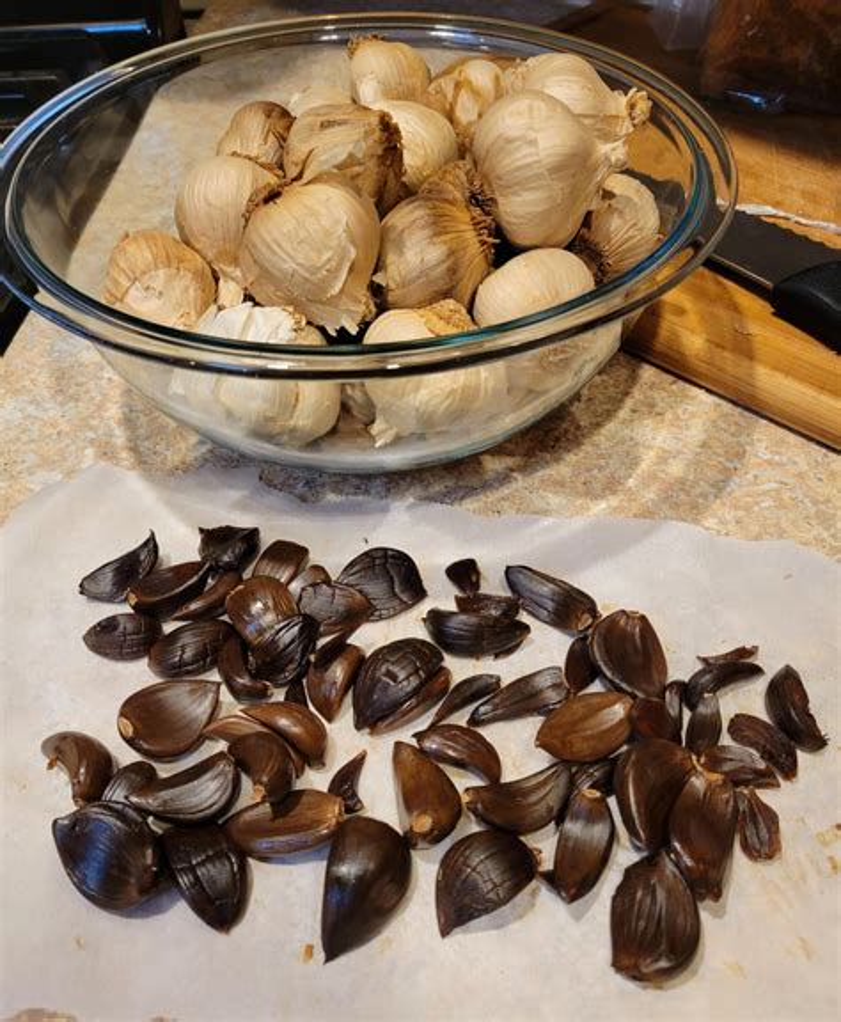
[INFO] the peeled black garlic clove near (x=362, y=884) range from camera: 34 cm
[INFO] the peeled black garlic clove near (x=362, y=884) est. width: 2 cm
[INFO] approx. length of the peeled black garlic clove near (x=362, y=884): 4 cm
